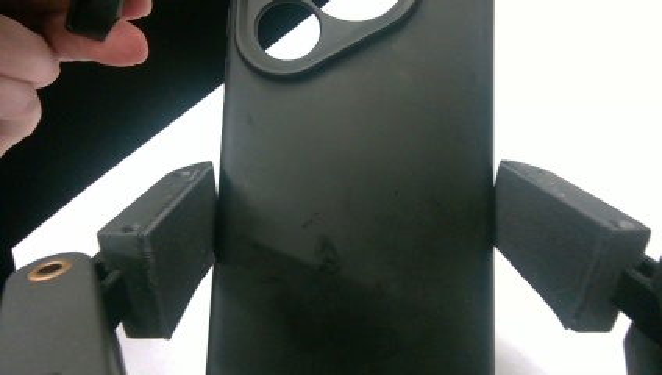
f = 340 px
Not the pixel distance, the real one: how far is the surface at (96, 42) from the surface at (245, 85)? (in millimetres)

69 millimetres

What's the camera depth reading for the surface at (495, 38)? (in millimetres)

275 millimetres

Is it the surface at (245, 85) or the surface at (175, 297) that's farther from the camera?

the surface at (245, 85)

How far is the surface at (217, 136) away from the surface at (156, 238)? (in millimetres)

292 millimetres

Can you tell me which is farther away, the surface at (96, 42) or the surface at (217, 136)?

the surface at (217, 136)

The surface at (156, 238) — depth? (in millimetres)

61 millimetres

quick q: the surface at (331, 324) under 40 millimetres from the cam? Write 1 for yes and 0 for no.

0

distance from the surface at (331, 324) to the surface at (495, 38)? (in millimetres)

285 millimetres

